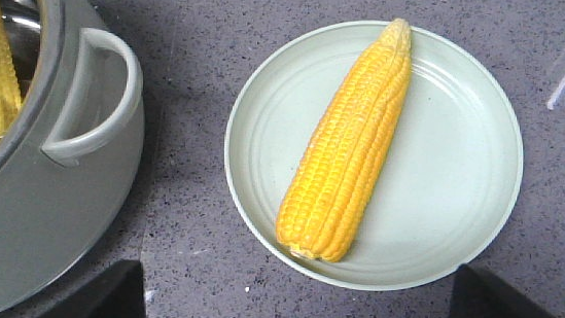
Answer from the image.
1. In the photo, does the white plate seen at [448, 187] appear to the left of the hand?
nope
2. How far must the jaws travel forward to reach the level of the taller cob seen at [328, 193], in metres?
0.180
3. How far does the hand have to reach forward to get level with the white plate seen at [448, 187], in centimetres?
22.0
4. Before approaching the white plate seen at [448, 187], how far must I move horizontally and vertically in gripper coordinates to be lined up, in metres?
0.100 to the right / 0.063 down
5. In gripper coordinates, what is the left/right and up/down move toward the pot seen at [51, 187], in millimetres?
128 to the left / 32 down
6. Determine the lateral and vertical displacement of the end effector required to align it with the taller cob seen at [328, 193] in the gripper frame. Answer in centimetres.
1.7 to the right / 5.0 down
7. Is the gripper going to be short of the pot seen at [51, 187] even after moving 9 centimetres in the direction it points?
yep
